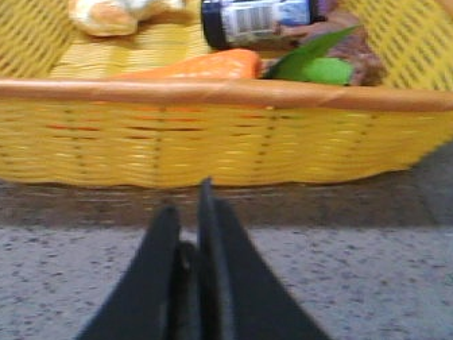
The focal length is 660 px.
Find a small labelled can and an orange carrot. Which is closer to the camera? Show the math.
Small labelled can: at (242, 11), depth: about 46.0 cm
Orange carrot: at (235, 62), depth: about 34.0 cm
Depths: 34.0 < 46.0
Closer: orange carrot
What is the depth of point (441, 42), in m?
0.35
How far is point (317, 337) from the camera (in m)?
0.07
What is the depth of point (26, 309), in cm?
25.0
